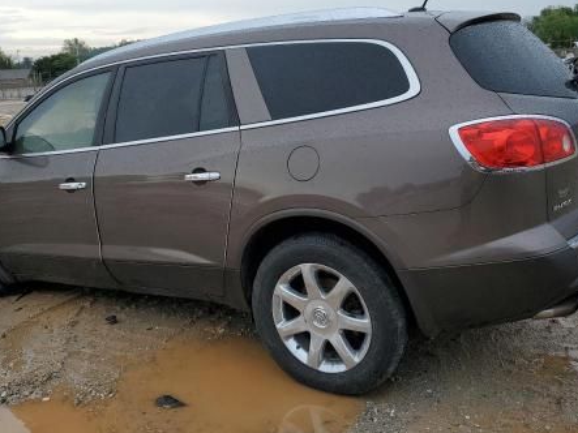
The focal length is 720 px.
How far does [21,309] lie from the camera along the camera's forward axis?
5.11 m

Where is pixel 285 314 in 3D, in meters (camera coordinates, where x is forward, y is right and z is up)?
(3.73, -0.02, -0.51)

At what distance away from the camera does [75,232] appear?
4534mm

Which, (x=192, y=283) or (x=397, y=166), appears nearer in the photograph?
(x=397, y=166)

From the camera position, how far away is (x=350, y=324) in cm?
350

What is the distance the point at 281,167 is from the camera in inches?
139

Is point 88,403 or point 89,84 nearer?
point 88,403

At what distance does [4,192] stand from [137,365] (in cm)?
165

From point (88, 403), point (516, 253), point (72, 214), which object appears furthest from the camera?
point (72, 214)

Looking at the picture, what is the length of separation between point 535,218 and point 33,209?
10.3 ft

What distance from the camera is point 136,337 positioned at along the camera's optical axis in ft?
14.8

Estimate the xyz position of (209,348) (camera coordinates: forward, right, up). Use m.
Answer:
(4.32, -0.48, -0.79)

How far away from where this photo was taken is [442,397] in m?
3.64

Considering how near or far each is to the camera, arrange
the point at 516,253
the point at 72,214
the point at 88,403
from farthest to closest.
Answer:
the point at 72,214 → the point at 88,403 → the point at 516,253

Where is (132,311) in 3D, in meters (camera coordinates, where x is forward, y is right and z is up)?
(4.96, -1.08, -0.65)

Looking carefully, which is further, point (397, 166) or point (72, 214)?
point (72, 214)

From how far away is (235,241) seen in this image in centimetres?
377

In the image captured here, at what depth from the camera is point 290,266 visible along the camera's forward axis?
3600 mm

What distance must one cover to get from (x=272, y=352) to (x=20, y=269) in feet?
7.30

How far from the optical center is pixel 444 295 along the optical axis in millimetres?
3293

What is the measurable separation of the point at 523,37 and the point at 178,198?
6.67 feet

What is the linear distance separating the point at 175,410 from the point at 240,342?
2.74 feet

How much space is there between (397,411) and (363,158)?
123 cm
